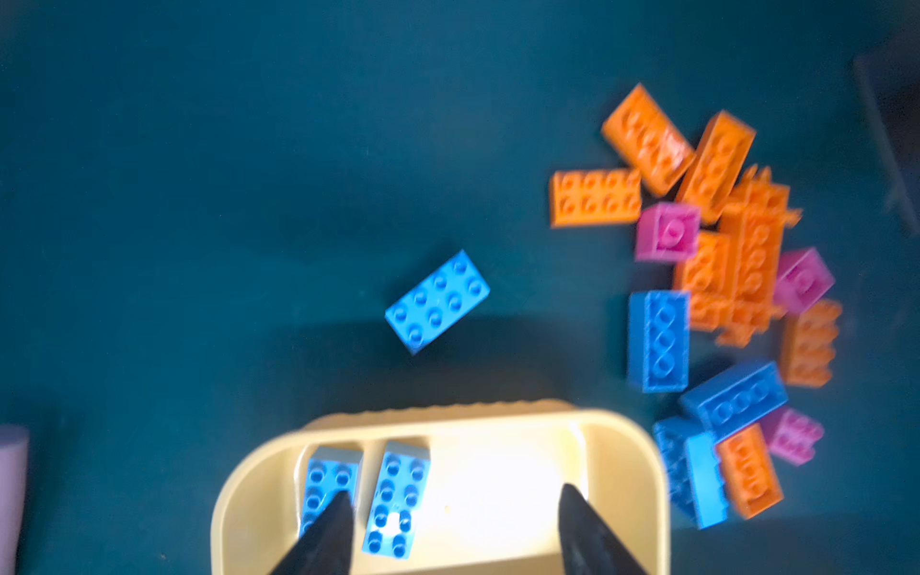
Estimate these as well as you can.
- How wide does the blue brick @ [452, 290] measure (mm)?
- 33 mm
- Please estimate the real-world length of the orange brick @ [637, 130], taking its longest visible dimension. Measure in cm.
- 6.5 cm
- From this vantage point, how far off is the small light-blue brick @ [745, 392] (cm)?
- 23.8 cm
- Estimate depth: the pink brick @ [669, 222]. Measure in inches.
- 8.9 in
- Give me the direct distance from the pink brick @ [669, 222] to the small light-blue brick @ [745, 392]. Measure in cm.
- 13.1 cm
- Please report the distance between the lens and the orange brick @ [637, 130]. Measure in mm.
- 229 mm
